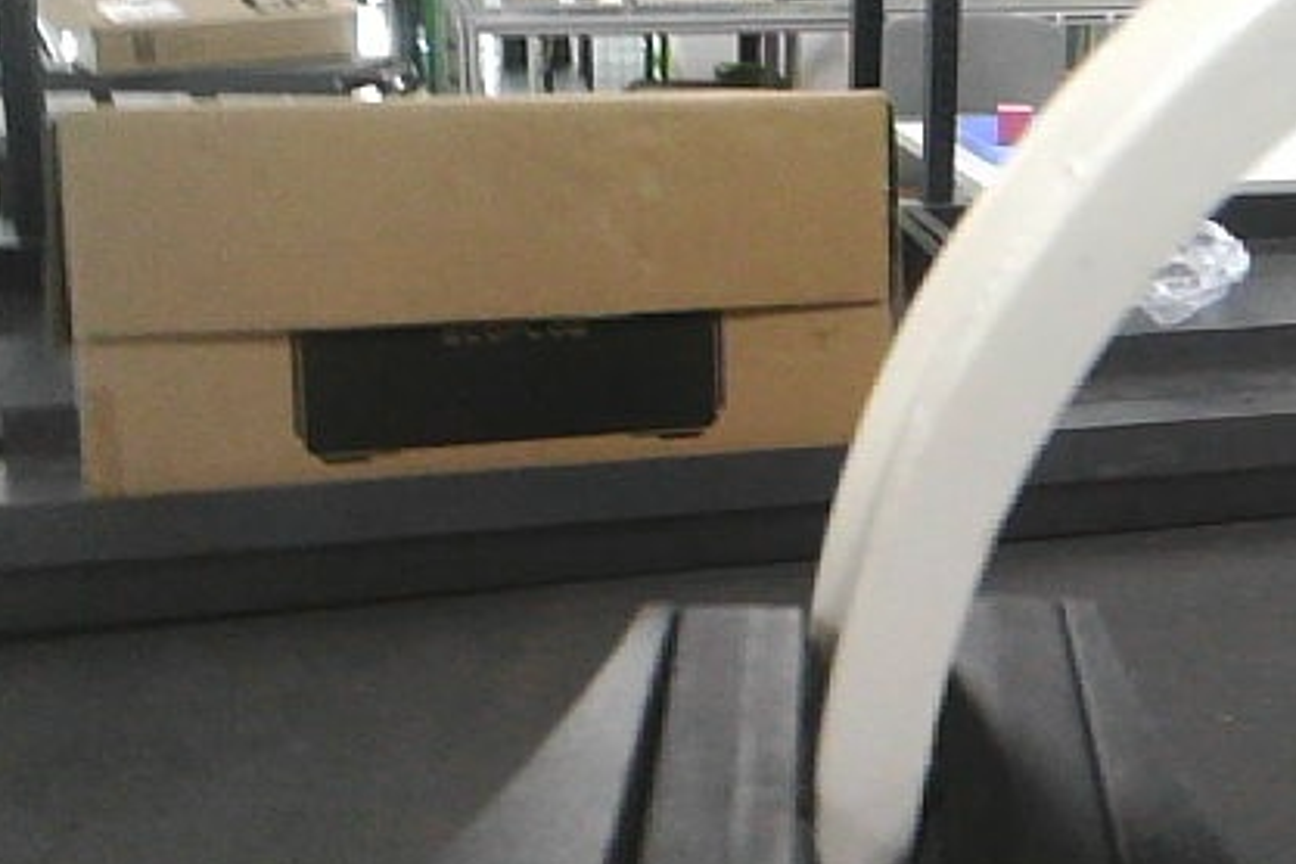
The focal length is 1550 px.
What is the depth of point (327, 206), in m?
0.876
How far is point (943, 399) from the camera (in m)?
0.085
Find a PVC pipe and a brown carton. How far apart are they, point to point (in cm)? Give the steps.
PVC pipe: pixel (921, 526), depth ≈ 8.6 cm
Brown carton: pixel (473, 290), depth ≈ 90.0 cm
Difference across the image ≈ 21.6 cm
Depth difference = 90.0 − 8.6 = 81.4 cm
Distance = √(difference across the image² + depth difference²) = √(21.6² + 81.4²) = 84.2 cm
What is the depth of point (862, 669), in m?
0.087
